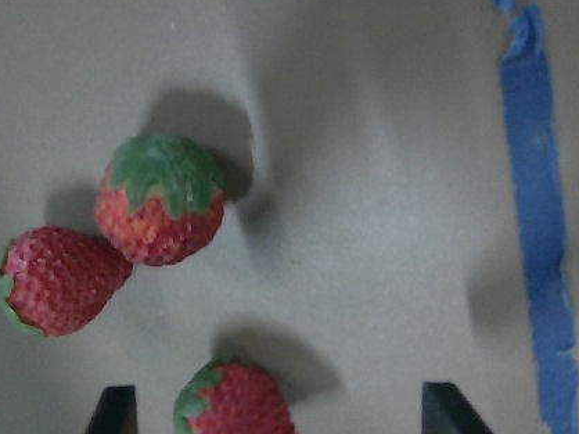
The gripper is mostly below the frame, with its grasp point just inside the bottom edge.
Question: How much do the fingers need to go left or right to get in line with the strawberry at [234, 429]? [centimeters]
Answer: That's 1.1 centimeters to the left.

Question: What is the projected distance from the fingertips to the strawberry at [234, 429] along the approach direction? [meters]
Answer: The strawberry at [234, 429]: 0.018 meters.

